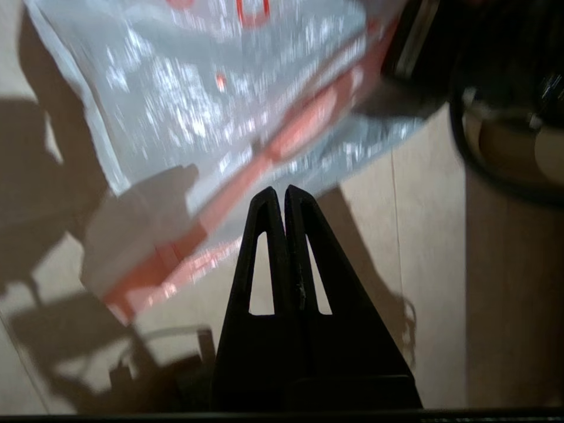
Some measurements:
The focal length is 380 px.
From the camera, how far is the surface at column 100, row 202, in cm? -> 45.5 cm
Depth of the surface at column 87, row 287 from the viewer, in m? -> 0.472 m
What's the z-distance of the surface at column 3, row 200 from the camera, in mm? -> 401 mm
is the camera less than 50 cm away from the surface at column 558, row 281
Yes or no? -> no
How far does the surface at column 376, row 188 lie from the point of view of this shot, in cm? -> 65.8 cm
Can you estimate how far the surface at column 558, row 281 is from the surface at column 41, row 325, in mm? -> 1170 mm
